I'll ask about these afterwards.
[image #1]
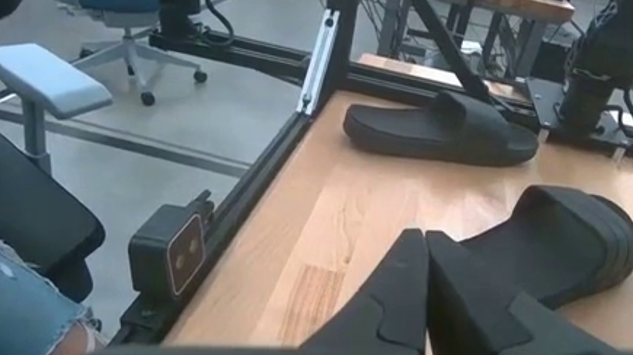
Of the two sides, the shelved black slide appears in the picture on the right.
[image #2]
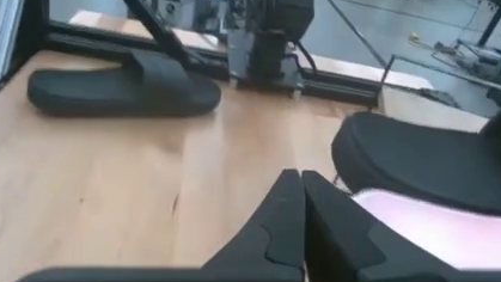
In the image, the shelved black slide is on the left.
